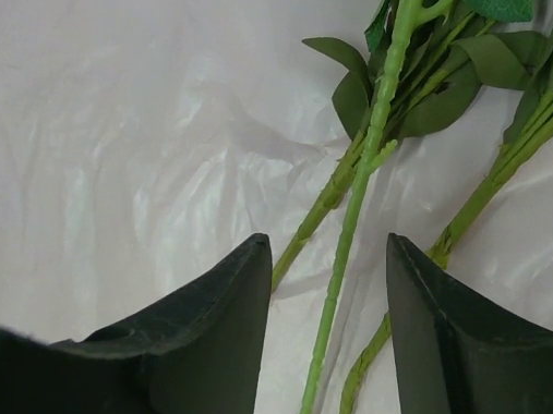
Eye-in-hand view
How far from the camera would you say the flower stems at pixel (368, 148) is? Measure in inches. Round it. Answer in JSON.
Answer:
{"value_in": 6}
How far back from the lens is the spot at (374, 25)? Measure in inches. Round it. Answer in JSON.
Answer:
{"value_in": 6}
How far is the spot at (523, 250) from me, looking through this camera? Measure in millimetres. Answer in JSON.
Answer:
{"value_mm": 161}
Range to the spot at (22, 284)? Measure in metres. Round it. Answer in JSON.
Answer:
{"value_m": 0.25}
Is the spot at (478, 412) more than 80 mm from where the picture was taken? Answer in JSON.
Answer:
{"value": false}
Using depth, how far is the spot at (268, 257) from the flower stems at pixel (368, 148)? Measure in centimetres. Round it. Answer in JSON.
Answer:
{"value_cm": 5}
